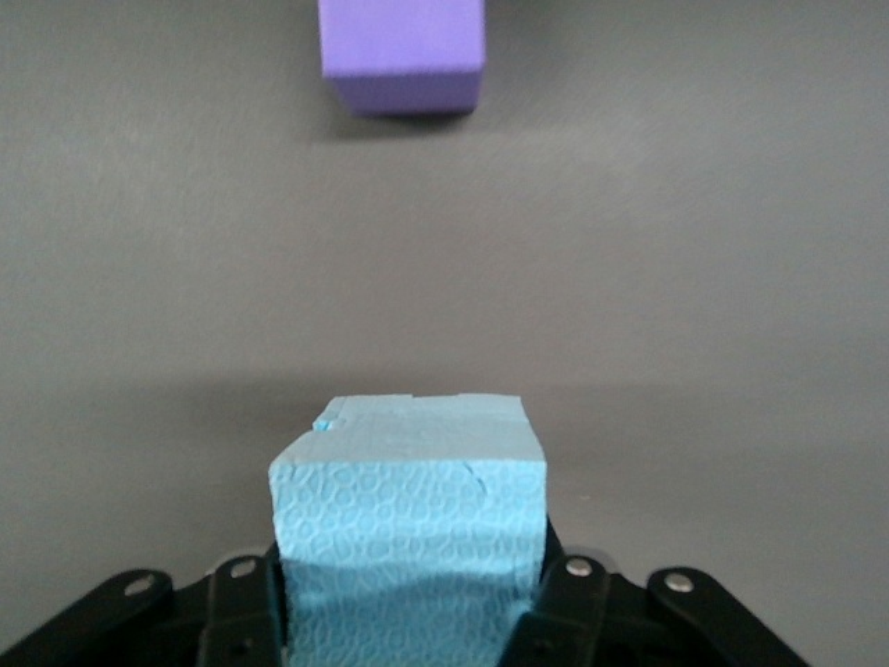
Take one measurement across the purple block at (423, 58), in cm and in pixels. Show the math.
True size ≈ 6.1 cm
Opposite edges: (321, 58), (485, 58)
Size in pixels = 485 − 321 = 164 px
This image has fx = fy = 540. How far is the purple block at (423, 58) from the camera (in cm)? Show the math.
Depth = focal length × true size ÷ size in pixels = 540 × 6.1 ÷ 164 = 20.1 cm
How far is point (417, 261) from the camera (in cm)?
27.1
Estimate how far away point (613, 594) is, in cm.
10.7
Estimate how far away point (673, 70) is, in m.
0.258
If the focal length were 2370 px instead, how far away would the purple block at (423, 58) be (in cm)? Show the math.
Depth = focal length × true size ÷ size in pixels = 2370 × 6.1 ÷ 164 = 88.2 cm
